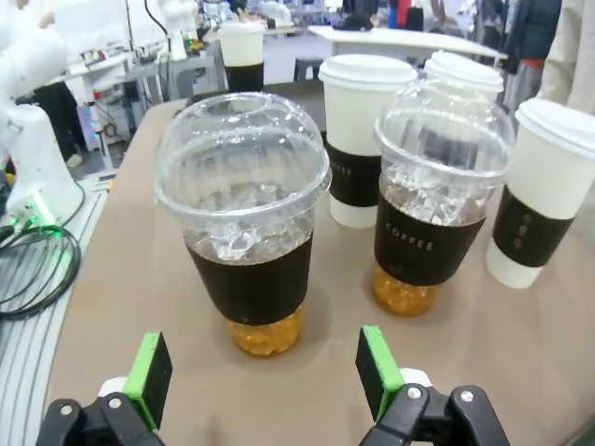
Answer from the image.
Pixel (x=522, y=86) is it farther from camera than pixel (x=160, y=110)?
yep

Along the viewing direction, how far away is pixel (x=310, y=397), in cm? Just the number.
21.4

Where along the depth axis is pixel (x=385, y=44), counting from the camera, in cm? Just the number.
163.0

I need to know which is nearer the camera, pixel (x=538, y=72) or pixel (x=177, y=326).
pixel (x=177, y=326)

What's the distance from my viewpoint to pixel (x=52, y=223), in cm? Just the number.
58.2

